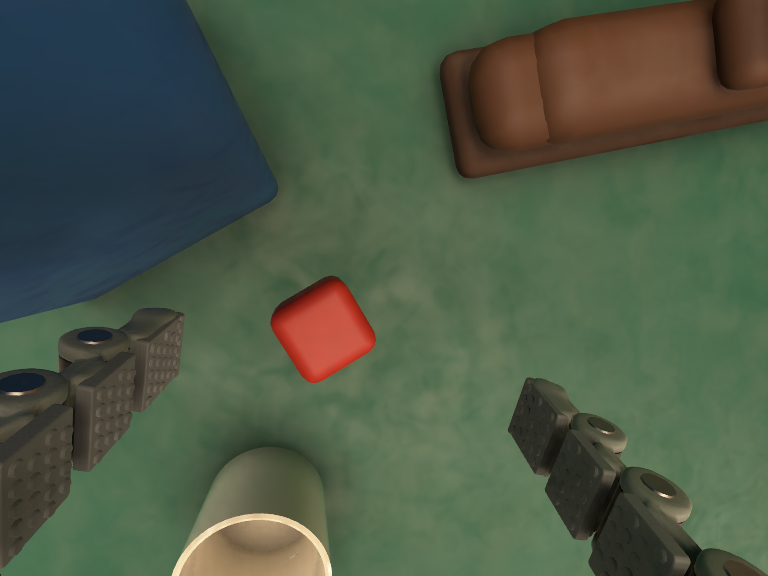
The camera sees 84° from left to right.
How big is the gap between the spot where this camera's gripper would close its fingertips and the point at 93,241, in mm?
119

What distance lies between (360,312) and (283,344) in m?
0.042

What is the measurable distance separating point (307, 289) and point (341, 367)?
45mm

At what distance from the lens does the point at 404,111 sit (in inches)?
13.50

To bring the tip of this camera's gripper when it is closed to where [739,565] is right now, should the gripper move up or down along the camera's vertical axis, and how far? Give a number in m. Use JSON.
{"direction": "down", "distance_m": 0.024}

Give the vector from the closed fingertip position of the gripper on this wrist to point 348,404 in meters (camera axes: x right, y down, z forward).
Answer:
(-0.021, 0.068, 0.212)

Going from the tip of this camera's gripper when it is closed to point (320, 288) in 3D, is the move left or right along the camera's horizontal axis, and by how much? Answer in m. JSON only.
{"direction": "left", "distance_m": 0.023}

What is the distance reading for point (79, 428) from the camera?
93mm

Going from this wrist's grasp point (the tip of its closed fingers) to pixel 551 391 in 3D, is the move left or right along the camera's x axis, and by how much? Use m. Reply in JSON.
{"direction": "right", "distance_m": 0.064}

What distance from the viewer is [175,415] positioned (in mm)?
336

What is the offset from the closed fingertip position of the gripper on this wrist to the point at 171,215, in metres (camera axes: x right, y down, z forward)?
(-0.090, -0.063, 0.053)

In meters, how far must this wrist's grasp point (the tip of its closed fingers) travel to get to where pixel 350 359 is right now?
0.073

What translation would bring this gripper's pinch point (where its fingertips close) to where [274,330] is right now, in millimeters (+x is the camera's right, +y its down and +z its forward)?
(-45, -9, 66)

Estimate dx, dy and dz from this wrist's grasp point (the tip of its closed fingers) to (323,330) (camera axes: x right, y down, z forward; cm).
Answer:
(-2.1, -0.9, 6.7)

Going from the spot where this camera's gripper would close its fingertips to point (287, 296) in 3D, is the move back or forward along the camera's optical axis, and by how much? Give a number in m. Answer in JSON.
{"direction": "forward", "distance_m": 0.195}

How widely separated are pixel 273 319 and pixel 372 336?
0.050 meters

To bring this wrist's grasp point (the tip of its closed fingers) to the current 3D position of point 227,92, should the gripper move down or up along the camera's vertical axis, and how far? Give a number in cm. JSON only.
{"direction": "up", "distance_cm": 8.6}

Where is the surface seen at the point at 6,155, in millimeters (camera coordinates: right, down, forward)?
(-72, -25, 82)

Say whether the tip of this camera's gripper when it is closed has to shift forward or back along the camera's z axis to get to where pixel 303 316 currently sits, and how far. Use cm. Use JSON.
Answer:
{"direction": "forward", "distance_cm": 6.5}

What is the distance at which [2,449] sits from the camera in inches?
2.79
